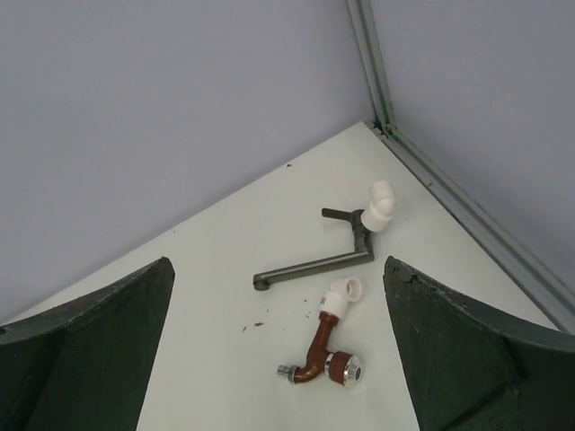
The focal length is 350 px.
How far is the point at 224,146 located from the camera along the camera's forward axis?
2.242 ft

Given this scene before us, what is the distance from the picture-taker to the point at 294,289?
21.59 inches

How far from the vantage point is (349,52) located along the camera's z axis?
0.636 metres

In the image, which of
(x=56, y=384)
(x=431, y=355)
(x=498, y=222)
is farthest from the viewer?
(x=498, y=222)

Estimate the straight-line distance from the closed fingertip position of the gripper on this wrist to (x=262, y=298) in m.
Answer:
0.427

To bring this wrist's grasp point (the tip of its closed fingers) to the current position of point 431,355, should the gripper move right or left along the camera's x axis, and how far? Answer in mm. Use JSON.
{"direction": "right", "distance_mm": 45}

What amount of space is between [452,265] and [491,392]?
1.446ft

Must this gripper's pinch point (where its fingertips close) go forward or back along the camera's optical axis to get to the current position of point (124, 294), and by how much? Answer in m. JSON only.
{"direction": "back", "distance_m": 0.046}

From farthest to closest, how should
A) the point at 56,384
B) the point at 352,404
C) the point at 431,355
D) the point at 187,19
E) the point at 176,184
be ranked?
1. the point at 176,184
2. the point at 187,19
3. the point at 352,404
4. the point at 431,355
5. the point at 56,384

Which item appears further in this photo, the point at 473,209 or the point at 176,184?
the point at 176,184

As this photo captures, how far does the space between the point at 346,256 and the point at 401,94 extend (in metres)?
0.307

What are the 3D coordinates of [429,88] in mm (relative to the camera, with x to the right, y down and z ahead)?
(202, -186, 499)

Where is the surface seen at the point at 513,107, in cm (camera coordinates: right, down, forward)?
(22.7, -11.2, 34.9)

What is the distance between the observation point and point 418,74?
512 millimetres

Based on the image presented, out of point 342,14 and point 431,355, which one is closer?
point 431,355

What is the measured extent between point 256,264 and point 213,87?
313mm

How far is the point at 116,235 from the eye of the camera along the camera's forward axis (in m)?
0.742

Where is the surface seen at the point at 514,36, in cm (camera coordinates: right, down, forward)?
(19.8, -15.9, 30.3)

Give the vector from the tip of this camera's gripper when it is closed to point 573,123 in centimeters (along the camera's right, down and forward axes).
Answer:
(24.3, -10.0, 14.2)

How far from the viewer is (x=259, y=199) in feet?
2.315

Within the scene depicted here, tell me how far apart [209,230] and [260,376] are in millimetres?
320

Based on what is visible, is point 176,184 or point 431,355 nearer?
point 431,355

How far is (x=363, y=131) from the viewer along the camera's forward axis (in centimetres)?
70.6

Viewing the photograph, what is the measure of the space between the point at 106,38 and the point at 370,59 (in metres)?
0.432

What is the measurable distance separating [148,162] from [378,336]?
0.499m

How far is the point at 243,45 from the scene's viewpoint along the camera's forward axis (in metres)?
0.572

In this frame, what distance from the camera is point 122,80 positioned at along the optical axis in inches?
21.61
